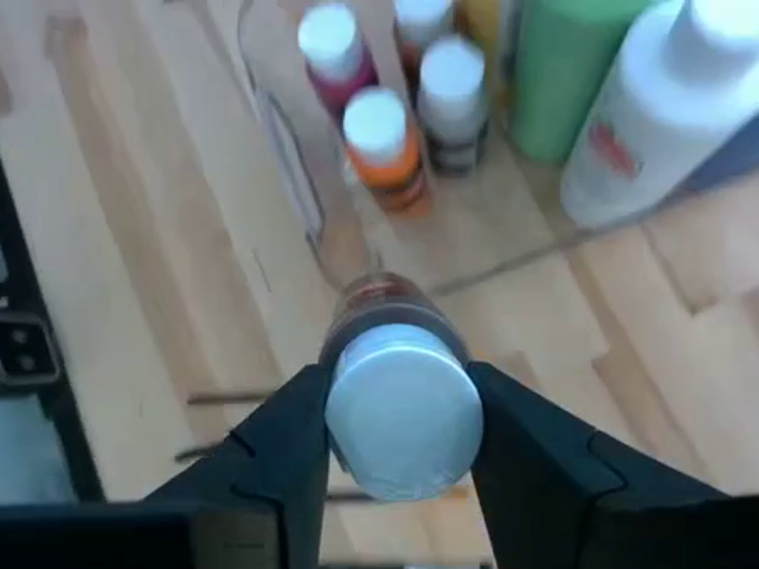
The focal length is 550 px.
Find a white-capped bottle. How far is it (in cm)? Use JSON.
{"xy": [692, 83], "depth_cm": 16.9}
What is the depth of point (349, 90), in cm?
26.5
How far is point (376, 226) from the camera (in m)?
0.334
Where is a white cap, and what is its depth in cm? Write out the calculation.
Location: (404, 403)
Opposite edges: (339, 453), (465, 372)
Apparent size = sqrt((465 - 339)^2 + (453 - 372)^2) = 150 px
Actual size: about 2.5 cm
Depth = focal length * actual size / apparent size = 550 * 2.5 / 150 = 9.2 cm
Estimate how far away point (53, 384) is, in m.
0.349
